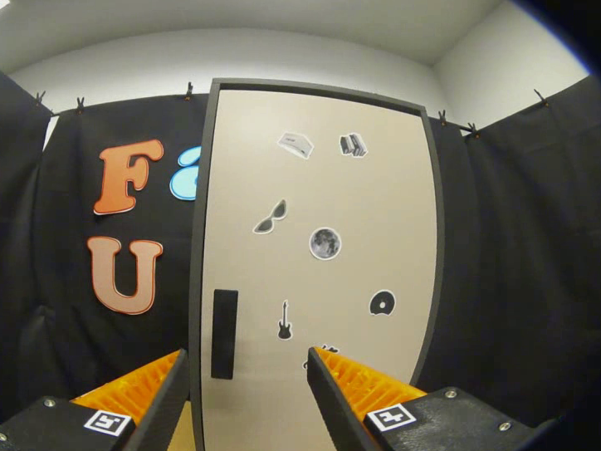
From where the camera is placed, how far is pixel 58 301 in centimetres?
66.8

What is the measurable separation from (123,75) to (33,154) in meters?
0.734

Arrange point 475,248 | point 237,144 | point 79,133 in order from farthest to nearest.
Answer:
point 475,248, point 79,133, point 237,144

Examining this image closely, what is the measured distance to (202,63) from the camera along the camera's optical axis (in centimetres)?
113.4

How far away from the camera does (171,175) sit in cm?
83.2

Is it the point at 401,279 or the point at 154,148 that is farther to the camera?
the point at 154,148

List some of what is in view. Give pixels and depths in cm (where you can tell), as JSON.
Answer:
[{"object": "black cloth wall", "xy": [540, 262]}, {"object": "black vertical handle", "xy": [225, 334], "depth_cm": 30.0}, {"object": "shoe cabinet", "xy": [316, 278], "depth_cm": 34.9}]

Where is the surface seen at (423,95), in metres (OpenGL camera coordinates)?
(0.814, 0.919, -1.392)

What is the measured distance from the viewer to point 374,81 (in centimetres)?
133.0

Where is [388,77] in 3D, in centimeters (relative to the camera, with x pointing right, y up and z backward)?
(58.2, 102.2, -136.5)

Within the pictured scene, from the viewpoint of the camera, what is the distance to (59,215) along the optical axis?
0.723 m

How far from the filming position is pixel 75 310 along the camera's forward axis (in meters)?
0.699

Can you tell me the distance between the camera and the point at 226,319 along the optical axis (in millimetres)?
303

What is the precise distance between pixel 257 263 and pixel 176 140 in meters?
0.765

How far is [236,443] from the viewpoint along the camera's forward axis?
29.3 cm

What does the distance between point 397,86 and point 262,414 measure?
177.6 centimetres

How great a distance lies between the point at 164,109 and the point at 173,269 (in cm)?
71.0

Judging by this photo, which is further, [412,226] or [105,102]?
[105,102]
